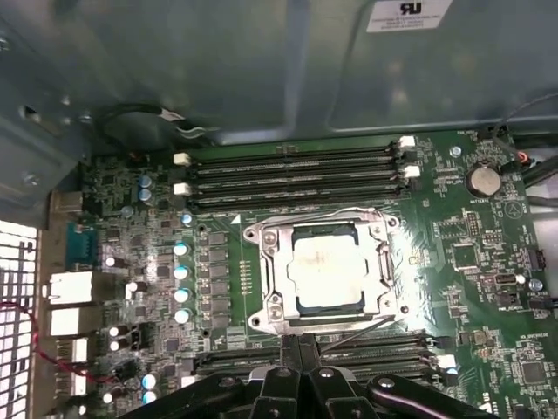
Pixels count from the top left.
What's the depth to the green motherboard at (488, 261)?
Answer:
Roughly 22.7 cm from the viewpoint.
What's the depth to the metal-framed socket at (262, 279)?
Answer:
Roughly 22.0 cm from the viewpoint.
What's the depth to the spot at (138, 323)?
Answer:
Roughly 20.9 cm from the viewpoint.
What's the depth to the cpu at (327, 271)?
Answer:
Roughly 21.7 cm from the viewpoint.
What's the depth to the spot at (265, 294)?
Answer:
Roughly 21.9 cm from the viewpoint.
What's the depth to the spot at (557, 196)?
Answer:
Roughly 25.3 cm from the viewpoint.
